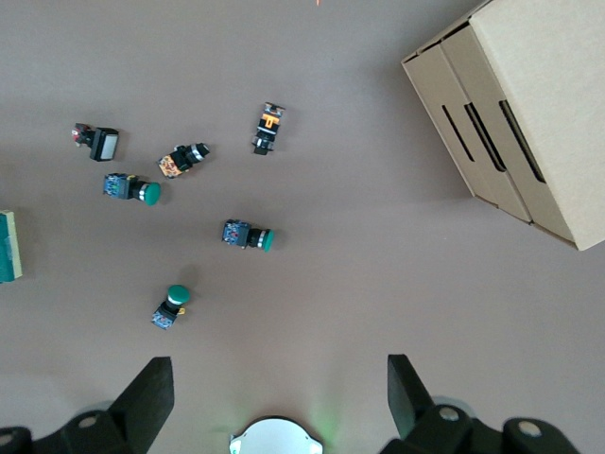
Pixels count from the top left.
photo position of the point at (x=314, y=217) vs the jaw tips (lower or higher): higher
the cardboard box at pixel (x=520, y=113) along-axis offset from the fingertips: 16.6 centimeters
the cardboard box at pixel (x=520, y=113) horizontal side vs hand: right
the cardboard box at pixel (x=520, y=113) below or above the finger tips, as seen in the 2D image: above
